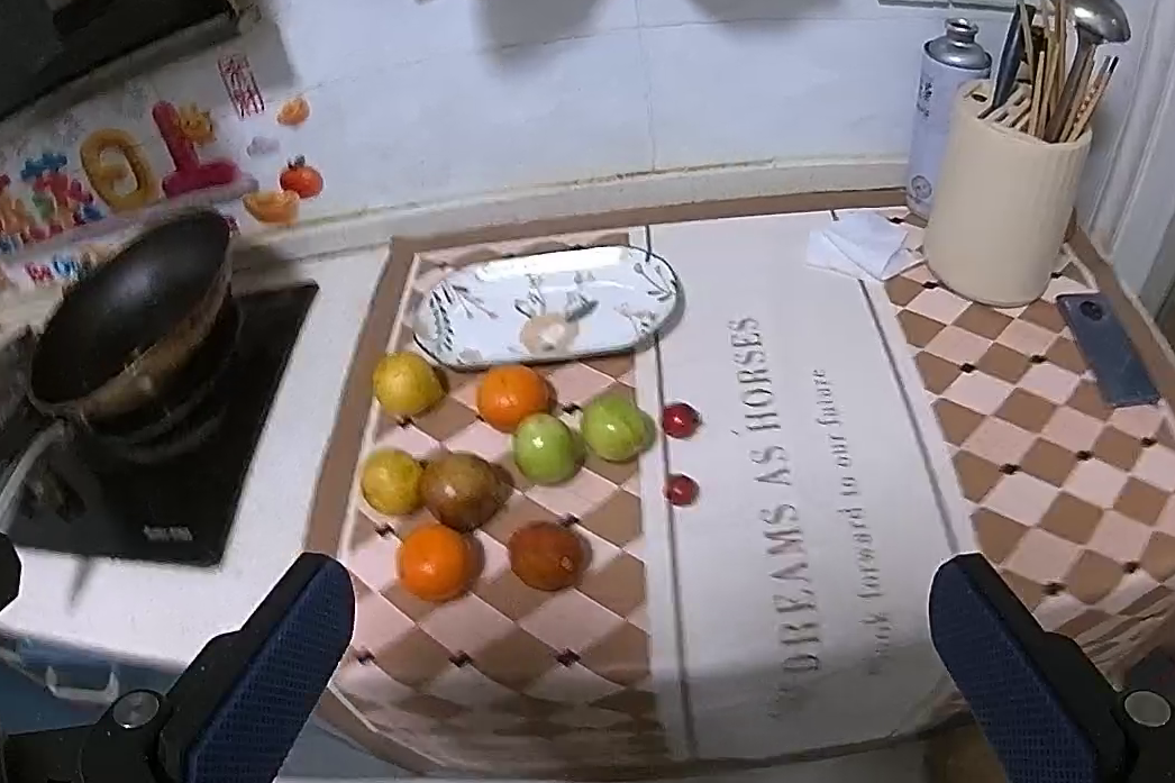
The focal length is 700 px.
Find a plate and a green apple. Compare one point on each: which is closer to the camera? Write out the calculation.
Plate: at (604, 299), depth: about 73.7 cm
Green apple: at (548, 456), depth: about 56.5 cm
Comparison: 56.5 < 73.7
Closer: green apple
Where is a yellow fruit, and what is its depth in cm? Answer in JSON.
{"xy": [406, 380], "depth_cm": 64.1}
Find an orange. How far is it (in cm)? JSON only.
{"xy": [436, 562], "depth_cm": 50.6}
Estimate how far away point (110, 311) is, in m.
0.702
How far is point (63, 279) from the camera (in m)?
0.862
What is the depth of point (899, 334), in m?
0.673
